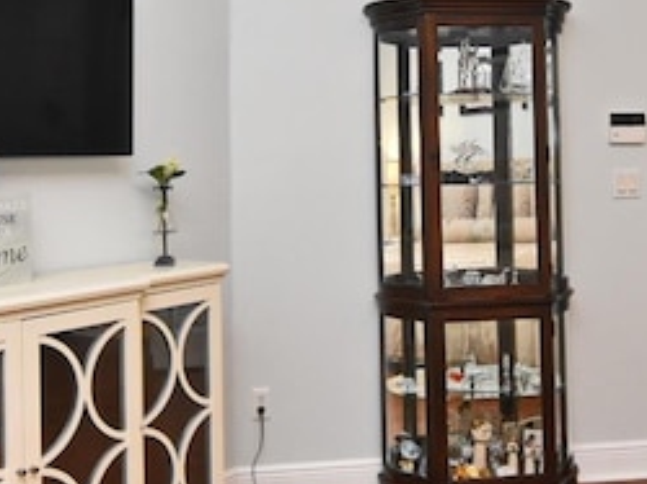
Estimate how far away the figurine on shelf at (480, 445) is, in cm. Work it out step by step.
Edge pixels: (481, 420), (482, 478)
Actual size ≈ 21.3 cm
Apparent size = √((482 - 481)² + (478 - 420)²) = 58 px
Focal length ≈ 860 px
Depth = focal length × actual size / apparent size = 860 × 21.3 / 58 = 315.8 cm
